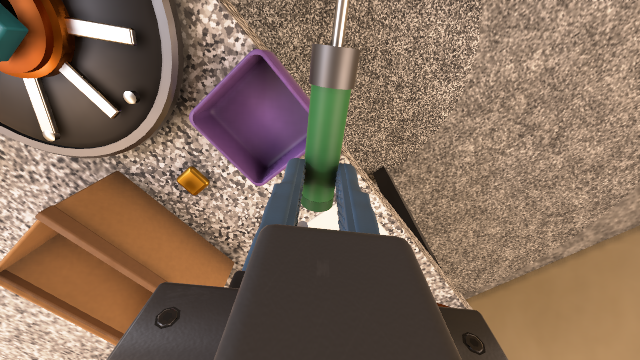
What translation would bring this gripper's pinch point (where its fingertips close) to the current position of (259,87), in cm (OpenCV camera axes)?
(-6.5, -9.3, 9.3)

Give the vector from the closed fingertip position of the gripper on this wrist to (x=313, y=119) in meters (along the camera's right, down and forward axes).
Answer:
(-0.004, -0.031, -0.022)

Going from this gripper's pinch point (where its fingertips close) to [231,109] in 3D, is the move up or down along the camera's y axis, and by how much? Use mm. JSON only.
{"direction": "up", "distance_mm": 72}

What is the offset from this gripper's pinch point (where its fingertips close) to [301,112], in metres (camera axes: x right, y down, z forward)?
(-0.021, -0.069, 0.104)

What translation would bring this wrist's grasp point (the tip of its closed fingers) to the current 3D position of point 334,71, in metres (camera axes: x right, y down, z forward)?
(0.007, -0.051, -0.039)

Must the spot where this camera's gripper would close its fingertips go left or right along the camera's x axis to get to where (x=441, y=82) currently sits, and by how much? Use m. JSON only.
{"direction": "right", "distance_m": 0.470}

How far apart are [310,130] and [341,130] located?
0.019 m

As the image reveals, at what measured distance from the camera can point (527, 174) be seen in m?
1.123

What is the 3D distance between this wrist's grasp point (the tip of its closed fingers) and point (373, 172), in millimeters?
995

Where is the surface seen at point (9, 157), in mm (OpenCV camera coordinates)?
(-389, -28, 308)

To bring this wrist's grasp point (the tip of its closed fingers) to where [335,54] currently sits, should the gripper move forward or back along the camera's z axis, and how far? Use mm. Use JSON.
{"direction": "back", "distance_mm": 43}

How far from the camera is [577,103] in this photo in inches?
38.56

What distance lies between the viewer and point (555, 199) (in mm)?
1179

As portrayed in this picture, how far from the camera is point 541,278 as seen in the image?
1.339m

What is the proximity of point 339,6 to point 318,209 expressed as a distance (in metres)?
0.119

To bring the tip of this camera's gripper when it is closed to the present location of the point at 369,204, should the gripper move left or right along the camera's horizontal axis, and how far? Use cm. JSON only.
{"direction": "right", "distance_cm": 2.4}

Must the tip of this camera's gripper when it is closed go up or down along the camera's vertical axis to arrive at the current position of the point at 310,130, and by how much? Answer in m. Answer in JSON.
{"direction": "up", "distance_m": 0.025}

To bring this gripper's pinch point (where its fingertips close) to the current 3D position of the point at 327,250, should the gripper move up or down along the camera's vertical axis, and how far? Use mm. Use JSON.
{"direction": "down", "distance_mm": 18}

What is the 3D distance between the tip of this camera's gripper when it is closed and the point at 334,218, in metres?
0.179

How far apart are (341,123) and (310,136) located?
0.021 m
